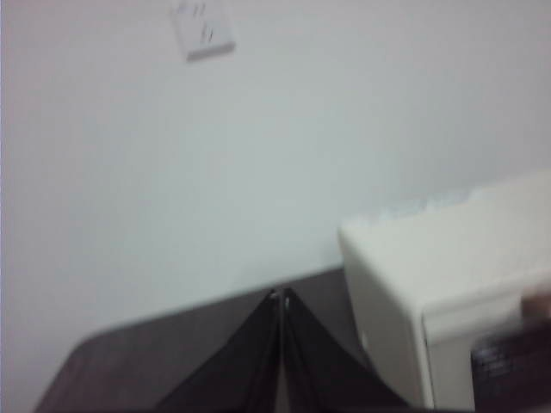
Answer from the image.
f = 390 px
Please report the distance between the lens and the oven near 448,285. Answer in metres. Leave out the unit.
0.300
Depth reading at point 430,255 in metres? Leave out the unit.
0.349
Please give distance of the oven near 448,285 from point 150,161. Answer in metres. Leave out the unit.
0.562
Estimate the real-world distance between point 430,255 and point 476,350. Answer in metres. Leave out the unit.
0.085
From where this photo was taken, how far away is point 267,382 in metres? Leave out the unit.
0.097
